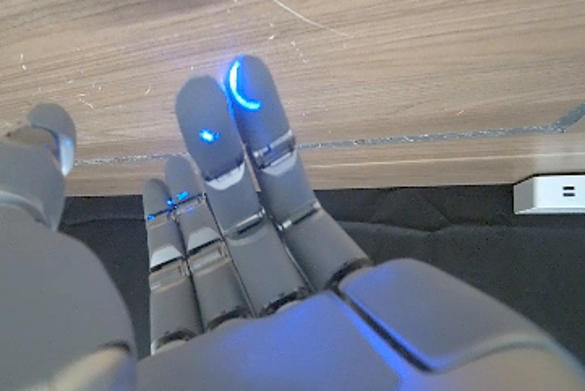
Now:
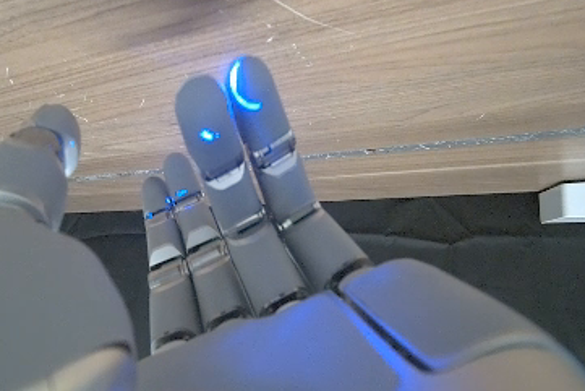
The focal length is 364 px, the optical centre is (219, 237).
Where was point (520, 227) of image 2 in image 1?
[496, 217]
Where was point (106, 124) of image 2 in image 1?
[110, 110]
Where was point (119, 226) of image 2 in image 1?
[116, 211]
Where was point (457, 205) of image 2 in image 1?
[439, 195]
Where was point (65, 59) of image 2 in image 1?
[79, 48]
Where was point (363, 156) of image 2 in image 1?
[352, 147]
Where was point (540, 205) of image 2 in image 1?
[514, 196]
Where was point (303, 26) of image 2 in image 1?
[302, 27]
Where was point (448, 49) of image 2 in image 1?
[430, 51]
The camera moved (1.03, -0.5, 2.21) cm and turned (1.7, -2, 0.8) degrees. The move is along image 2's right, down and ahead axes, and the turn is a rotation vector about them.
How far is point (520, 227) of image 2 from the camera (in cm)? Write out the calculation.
Match in image 1: (496, 217)
Lens distortion: small
With the camera's turn undone = (496, 217) rotated by (-1.7, 2, -0.8) degrees = (516, 223)
Disparity in x = 516 − 520 = -4 px, too small to triangulate
Depth ≈ 55.5 cm
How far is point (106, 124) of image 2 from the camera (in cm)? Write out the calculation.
Match in image 1: (110, 110)
Lens distortion: small, but non-square pixels can throw off triangulation
Depth ≈ 34.1 cm
